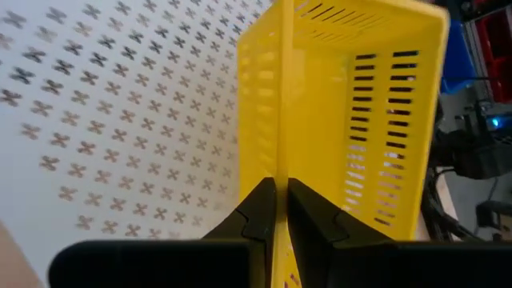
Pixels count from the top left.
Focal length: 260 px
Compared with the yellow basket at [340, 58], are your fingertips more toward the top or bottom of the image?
bottom
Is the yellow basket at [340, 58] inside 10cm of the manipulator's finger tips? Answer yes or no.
no
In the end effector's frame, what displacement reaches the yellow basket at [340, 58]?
right by 5.7cm, up by 5.0cm, forward by 12.9cm
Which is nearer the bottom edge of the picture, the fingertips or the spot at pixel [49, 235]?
the spot at pixel [49, 235]
